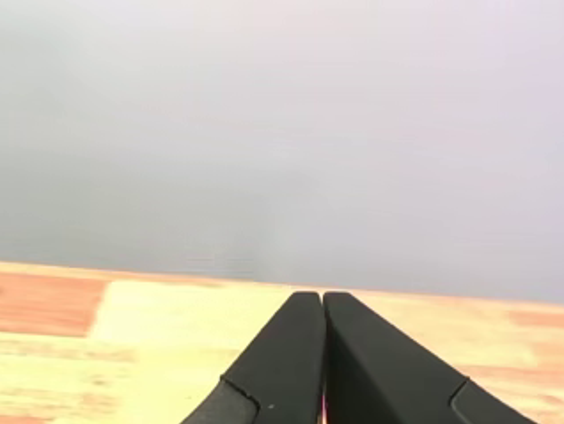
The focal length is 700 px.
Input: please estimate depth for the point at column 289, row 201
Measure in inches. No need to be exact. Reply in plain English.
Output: The z-distance from the camera to the point at column 289, row 201 is 41in.
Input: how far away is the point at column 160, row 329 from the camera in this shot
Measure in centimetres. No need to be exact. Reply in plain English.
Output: In this image, the depth of the point at column 160, row 329 is roughly 46cm.
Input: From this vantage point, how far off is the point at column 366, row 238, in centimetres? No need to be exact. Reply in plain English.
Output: Looking through the camera, the point at column 366, row 238 is about 108cm away.
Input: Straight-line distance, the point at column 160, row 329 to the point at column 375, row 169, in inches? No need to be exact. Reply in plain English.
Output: Between the point at column 160, row 329 and the point at column 375, row 169, the distance is 25in.
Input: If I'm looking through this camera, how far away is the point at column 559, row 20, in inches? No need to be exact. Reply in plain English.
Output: Along the camera's viewing axis, the point at column 559, row 20 is 38in out.
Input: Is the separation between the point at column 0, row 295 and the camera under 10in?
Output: No
